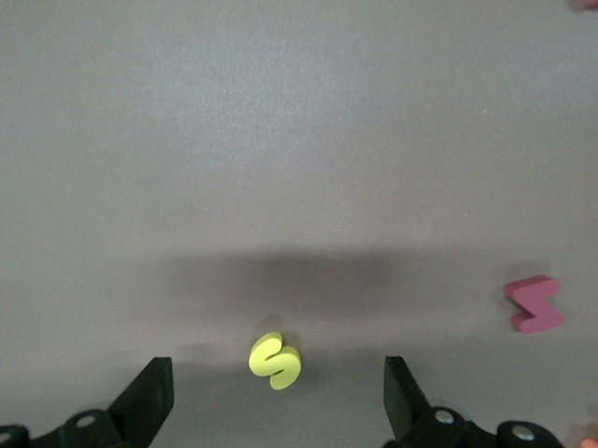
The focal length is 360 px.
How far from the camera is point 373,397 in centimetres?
18.0

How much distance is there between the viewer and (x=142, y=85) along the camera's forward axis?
6.26 inches

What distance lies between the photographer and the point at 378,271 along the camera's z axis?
0.17 meters

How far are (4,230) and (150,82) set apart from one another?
95mm

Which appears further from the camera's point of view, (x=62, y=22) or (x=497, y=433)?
(x=62, y=22)

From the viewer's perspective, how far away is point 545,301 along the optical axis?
0.566 ft

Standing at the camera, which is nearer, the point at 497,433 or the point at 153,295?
the point at 497,433

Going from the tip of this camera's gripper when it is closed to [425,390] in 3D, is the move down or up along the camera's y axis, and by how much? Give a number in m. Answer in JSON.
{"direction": "down", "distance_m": 0.020}

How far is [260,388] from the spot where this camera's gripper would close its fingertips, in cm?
2.3

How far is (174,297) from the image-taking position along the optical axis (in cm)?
17.0

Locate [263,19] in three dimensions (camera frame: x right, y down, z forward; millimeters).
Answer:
(-17, -92, 158)

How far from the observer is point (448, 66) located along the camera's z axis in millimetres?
164

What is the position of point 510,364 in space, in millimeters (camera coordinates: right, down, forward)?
(106, 69, 181)

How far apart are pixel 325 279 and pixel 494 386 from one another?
0.341ft

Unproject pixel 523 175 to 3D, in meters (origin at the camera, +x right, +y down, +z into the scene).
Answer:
(0.105, -0.025, 0.171)

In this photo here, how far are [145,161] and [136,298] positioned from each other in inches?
2.52

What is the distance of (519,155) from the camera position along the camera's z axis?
0.556 feet

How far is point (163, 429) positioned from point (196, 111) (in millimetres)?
154

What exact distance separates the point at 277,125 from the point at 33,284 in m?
0.14

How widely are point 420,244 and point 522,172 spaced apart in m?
0.06

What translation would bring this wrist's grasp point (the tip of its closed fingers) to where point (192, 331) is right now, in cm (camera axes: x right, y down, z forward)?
(-4.2, -1.3, 0.8)

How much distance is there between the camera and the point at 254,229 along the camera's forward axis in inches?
6.62

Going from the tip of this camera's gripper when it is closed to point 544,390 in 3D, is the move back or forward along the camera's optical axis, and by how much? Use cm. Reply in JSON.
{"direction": "forward", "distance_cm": 2.0}

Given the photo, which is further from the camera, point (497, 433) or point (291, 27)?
point (291, 27)

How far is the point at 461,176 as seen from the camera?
17.0 centimetres
